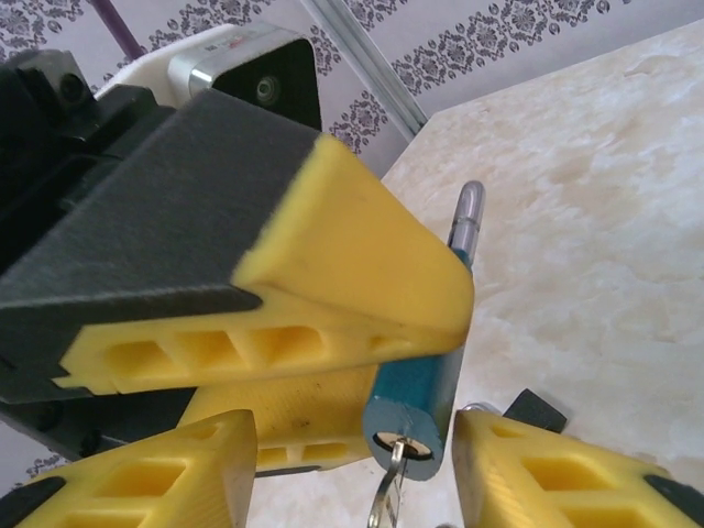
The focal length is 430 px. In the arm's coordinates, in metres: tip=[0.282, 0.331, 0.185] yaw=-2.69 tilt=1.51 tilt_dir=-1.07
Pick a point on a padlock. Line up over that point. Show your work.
Padlock: pixel (413, 396)
Spot straight below the gripper: (355, 432)
Error right in the picture ~ 0.024 m
Error up in the picture ~ -0.015 m, ignoring height (the point only appears above the landing spot because of the viewpoint)
Picture right, in the arm's axes = (cos(yaw), sin(yaw)) = (cos(-2.69), sin(-2.69)) = (-0.900, -0.436)
Picture up, in the arm's axes = (-sin(yaw), cos(yaw)) = (0.436, -0.900)
Move = error right * picture right + error up * picture up = 0.024 * (-0.900, -0.436) + (-0.015) * (0.436, -0.900) = (-0.028, 0.003) m
New position = tip + move = (0.282, 0.331) + (-0.028, 0.003) = (0.254, 0.334) m
Length of the move = sqrt((-0.028)**2 + 0.003**2) = 0.028 m
Already lined up (within 0.02 m)? 0.028 >= 0.02, so no
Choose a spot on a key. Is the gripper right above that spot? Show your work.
Key: pixel (387, 495)
Spot straight below the gripper: (355, 432)
Error right in the picture ~ 0.007 m
Error up in the picture ~ -0.018 m
Picture right, in the arm's axes = (cos(yaw), sin(yaw)) = (cos(-2.69), sin(-2.69)) = (-0.900, -0.436)
Picture up, in the arm's axes = (-sin(yaw), cos(yaw)) = (0.436, -0.900)
Move = error right * picture right + error up * picture up = 0.007 * (-0.900, -0.436) + (-0.018) * (0.436, -0.900) = (-0.014, 0.013) m
New position = tip + move = (0.282, 0.331) + (-0.014, 0.013) = (0.268, 0.344) m
Length of the move = sqrt((-0.014)**2 + 0.013**2) = 0.019 m
Lined up (within 0.02 m)? 0.019 < 0.02, so yes
